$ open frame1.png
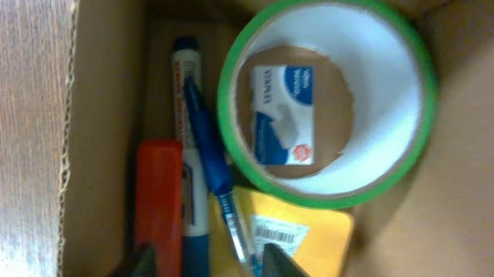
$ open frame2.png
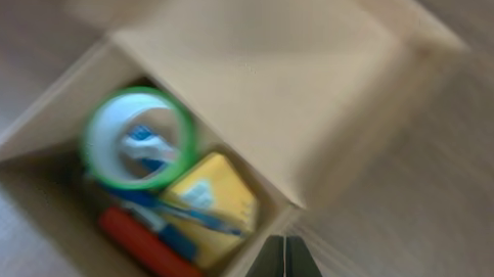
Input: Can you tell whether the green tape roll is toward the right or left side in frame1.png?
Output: right
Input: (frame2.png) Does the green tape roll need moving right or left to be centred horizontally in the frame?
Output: right
